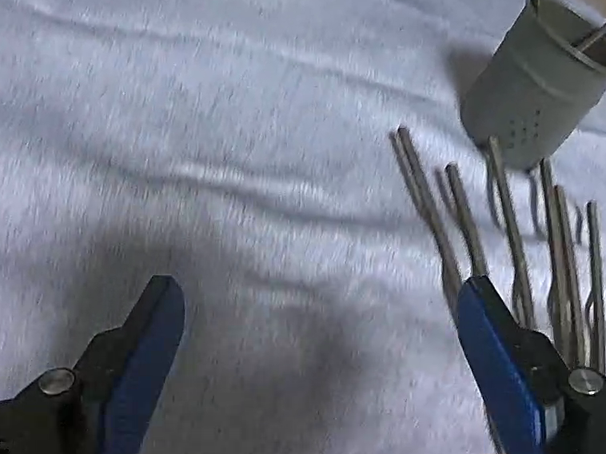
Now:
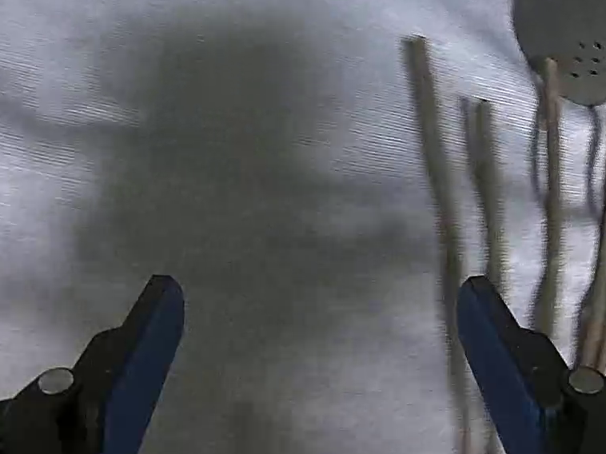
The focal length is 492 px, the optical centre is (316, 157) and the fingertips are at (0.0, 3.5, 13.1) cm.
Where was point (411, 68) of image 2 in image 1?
[398, 151]
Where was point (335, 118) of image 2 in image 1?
[349, 181]
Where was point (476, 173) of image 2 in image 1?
[454, 213]
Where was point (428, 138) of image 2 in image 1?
[417, 192]
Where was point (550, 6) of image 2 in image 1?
[486, 100]
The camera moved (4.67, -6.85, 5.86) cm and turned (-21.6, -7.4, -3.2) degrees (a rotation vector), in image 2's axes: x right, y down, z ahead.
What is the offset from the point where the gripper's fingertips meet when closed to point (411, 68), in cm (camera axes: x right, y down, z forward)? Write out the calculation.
In image 1: (398, 151)
Lens distortion: small
Corrected for the turn = (398, 151) rotated by (21.6, 7.4, 3.2) degrees = (481, -41)
Disparity in y = -41 - 68 = -109 px
Pixels from centre = -41 - 157 = -198 px
Depth = (focal length * move down - pixels from centre * move ahead) / disparity = (492 * (-6.85) - (-198) * 5.86) / (-109) = (-3370.2 - (-1160.28)) / (-109) = -2209.92 / (-109) = 20.3 cm
Right of the camera: about 4.0 cm
Down from the camera: about -3.8 cm
Offset = (right, down, depth) - fingertips = (4.0, -3.8, 20.3) - (0.0, 3.5, 13.1) = (4.0, -7.3, 7.2) cm
Between the fingers? no
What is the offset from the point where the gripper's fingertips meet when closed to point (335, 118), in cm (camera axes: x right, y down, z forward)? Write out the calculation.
In image 1: (349, 181)
Lens distortion: small
Corrected for the turn = (349, 181) rotated by (21.6, 7.4, 3.2) degrees = (422, -8)
Disparity in y = -8 - 118 = -126 px
Pixels from centre = -8 - 157 = -165 px
Depth = (focal length * move down - pixels from centre * move ahead) / disparity = (492 * (-6.85) - (-165) * 5.86) / (-126) = (-3370.2 - (-966.9)) / (-126) = -2403.3 / (-126) = 19.1 cm
Right of the camera = (x - centre x) * depth / focal length = (335 - 316) * 19.1 / 492 = 0.7 cm
Down from the camera = (y - centre y) * depth / focal length = (118 - 157) * 19.1 / 492 = -1.5 cm
Offset = (right, down, depth) - fingertips = (0.7, -1.5, 19.1) - (0.0, 3.5, 13.1) = (0.7, -5.0, 6.0) cm
Between the fingers? no
